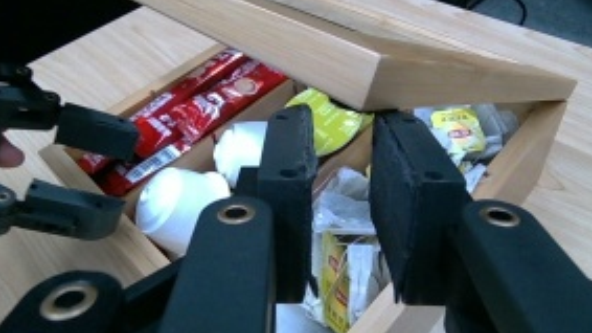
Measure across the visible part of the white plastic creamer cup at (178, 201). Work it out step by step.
Physical span ≈ 4.0 cm
Opposite edges: (150, 238), (200, 173)
Span in the image = √((200 - 150)² + (238 - 173)²) = 82 px
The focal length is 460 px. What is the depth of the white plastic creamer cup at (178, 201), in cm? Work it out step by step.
Distance = focal length · physical span / span in the image = 460 · 4.0 / 82 = 22.4 cm
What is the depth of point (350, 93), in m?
0.092
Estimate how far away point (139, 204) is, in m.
0.232
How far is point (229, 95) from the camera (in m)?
0.288
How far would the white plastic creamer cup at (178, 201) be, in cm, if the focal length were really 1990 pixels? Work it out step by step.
Distance = focal length · physical span / span in the image = 1990 · 4.0 / 82 = 97.1 cm
